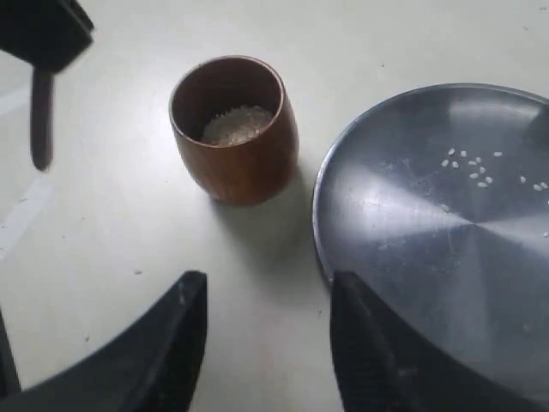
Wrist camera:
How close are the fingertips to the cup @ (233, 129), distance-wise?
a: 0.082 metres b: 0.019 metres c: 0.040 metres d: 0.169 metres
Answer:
d
